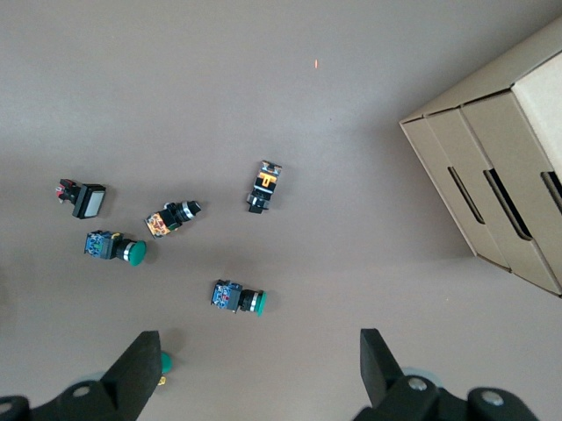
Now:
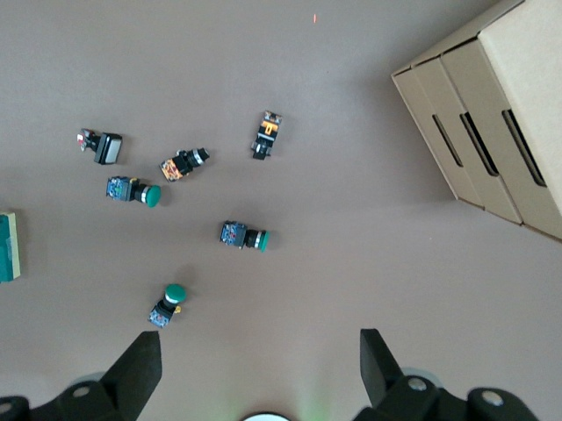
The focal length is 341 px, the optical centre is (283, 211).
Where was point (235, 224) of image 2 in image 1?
[229, 284]
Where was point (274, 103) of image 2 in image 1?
[272, 151]
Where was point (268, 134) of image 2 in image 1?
[265, 186]
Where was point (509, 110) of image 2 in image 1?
[551, 173]
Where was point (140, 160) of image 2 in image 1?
[124, 214]
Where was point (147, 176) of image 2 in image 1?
[132, 231]
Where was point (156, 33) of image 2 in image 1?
[146, 79]
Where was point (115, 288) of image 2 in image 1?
[91, 356]
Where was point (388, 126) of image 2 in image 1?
[397, 177]
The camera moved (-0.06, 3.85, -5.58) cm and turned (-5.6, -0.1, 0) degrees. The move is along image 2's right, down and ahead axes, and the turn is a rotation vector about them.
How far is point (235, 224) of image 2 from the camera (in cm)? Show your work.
In image 1: (229, 284)
Lens distortion: small
Corrected for the turn = (229, 284) rotated by (5.6, 0.1, 0) degrees = (230, 250)
Parallax in y = 250 − 224 = 26 px
Pixels from centre = 250 − 211 = 39 px
Depth = (focal length × move down − pixels from centre × move ahead) ÷ parallax = (341 × 3.85 − 39 × (-5.58)) ÷ 26 = (1312.85 − (-217.62)) ÷ 26 = 1530.47 ÷ 26 = 58.9 cm
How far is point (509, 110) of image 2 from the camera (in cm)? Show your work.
In image 1: (551, 173)
Lens distortion: small
Corrected for the turn = (551, 173) rotated by (5.6, 0.1, 0) degrees = (556, 139)
Parallax in x = 556 − 509 = 47 px
Pixels from centre = 556 − 283 = 273 px
Depth = (focal length × move right − pixels from centre × move ahead) ÷ parallax = (341 × (-0.06) − 273 × (-5.58)) ÷ 47 = (-20.46 − (-1523.34)) ÷ 47 = 1502.88 ÷ 47 = 32.0 cm
